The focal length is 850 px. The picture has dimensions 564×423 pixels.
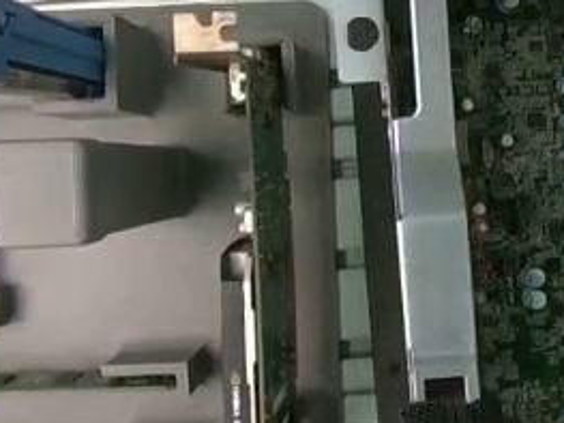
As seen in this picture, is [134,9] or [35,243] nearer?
[35,243]

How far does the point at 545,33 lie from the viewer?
337mm

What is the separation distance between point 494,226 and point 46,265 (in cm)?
19.3

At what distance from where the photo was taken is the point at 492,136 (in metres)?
0.343

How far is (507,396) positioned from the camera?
35.0cm

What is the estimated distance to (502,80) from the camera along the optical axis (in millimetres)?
341

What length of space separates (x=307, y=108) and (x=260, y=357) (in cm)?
11.8

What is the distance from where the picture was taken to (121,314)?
38.1cm

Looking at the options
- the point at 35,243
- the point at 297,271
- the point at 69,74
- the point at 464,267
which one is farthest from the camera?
the point at 297,271

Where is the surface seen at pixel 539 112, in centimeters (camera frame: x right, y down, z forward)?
(10.7, -4.1, 34.0)

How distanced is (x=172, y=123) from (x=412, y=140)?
0.178 m

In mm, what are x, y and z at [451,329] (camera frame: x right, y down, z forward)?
(41, 28, 202)

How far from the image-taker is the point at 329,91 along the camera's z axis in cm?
37.1

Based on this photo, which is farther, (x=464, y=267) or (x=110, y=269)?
(x=110, y=269)

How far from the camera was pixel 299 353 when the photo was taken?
1.220 ft

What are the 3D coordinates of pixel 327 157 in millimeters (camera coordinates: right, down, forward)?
(20, -24, 369)

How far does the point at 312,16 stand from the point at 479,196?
0.108 m

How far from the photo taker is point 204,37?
0.822 ft

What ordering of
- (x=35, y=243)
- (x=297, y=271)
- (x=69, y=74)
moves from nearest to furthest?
(x=35, y=243), (x=69, y=74), (x=297, y=271)

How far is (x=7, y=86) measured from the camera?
294mm

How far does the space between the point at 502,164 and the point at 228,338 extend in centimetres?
13.3

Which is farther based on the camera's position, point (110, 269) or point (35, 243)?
point (110, 269)
